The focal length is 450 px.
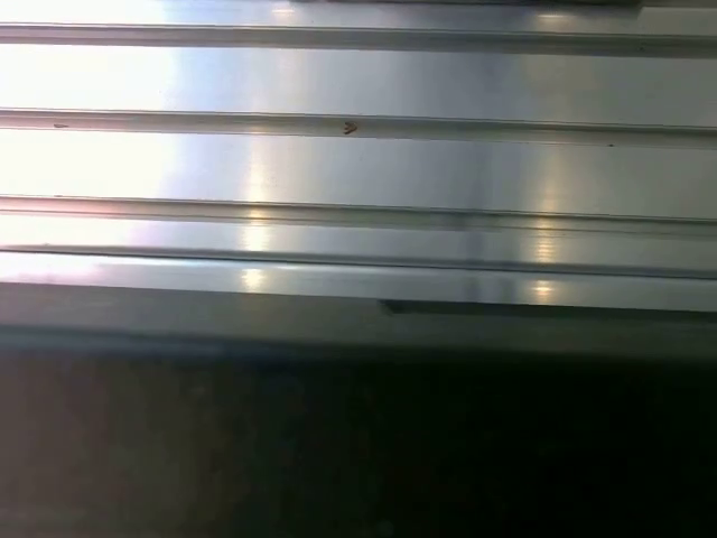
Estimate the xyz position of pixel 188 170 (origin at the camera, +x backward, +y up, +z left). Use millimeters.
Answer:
(-202, 47, 76)

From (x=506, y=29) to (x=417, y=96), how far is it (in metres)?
0.05

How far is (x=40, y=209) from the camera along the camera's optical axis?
0.21 meters

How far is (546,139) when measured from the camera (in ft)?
0.64

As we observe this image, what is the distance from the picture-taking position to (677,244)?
0.670 feet

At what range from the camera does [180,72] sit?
7.93 inches

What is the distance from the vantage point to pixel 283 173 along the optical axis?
20.1 cm

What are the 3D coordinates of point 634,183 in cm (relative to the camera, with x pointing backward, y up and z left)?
(-19.3, 4.0, -12.2)

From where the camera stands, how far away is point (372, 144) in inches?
7.86

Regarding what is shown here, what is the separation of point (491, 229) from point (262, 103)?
0.393ft

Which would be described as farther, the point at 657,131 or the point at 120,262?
the point at 120,262

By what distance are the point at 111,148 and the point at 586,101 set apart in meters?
0.21

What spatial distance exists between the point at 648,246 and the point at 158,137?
0.23 meters

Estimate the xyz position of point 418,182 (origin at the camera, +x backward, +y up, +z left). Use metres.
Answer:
(-0.198, 0.041, -0.028)

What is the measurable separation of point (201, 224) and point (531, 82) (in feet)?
0.54

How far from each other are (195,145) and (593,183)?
0.18 metres

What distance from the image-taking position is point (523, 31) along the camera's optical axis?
19.4cm

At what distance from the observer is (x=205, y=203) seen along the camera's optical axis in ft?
0.69

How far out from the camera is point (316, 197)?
0.20 meters
